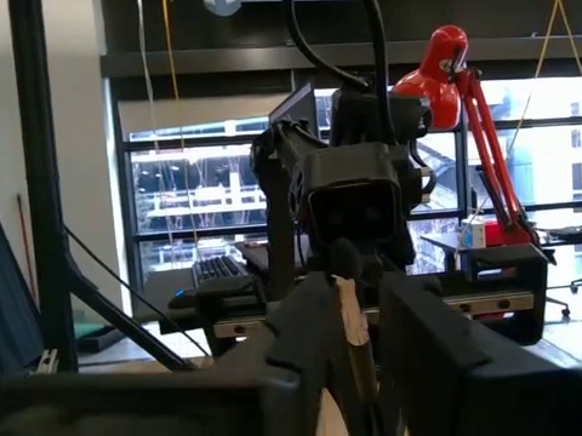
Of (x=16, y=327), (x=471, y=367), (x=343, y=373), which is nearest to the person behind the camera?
(x=471, y=367)

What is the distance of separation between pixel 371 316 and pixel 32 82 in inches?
26.18

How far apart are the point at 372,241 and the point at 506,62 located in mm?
4000

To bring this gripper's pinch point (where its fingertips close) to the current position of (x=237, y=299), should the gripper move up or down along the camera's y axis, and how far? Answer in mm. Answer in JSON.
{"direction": "down", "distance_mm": 26}

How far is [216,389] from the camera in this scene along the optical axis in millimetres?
35

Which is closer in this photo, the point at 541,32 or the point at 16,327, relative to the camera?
the point at 16,327

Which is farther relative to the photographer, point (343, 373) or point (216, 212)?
point (216, 212)

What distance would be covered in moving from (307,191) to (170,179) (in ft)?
11.918

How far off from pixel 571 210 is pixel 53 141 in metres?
4.109

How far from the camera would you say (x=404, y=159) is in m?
0.200

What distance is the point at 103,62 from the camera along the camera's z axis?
3.539 m

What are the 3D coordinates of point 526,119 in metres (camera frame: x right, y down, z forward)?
(2.194, -0.921, 3.476)

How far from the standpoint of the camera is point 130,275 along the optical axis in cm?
367.8

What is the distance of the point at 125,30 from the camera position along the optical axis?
11.553ft

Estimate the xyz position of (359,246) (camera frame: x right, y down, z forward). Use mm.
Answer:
(38, 16, 216)

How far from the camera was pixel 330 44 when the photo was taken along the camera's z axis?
3341 mm

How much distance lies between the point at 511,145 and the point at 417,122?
3.841 metres

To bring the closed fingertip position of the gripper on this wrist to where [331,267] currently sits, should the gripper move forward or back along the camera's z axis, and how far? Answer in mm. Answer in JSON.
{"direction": "forward", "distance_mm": 103}

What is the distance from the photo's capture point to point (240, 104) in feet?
11.828

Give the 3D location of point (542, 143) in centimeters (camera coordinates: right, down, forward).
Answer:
(236.1, -70.1, 349.2)

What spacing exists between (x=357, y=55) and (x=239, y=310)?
11.413 feet

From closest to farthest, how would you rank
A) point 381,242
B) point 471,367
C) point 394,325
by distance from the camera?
point 471,367 → point 394,325 → point 381,242

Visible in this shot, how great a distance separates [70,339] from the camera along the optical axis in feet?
2.203

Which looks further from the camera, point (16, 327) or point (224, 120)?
point (224, 120)

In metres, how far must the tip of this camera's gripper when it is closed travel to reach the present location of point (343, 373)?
0.071

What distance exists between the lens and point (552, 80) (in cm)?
345.5

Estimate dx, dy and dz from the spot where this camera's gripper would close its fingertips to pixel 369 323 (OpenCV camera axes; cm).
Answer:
(2.2, 3.7, 9.6)
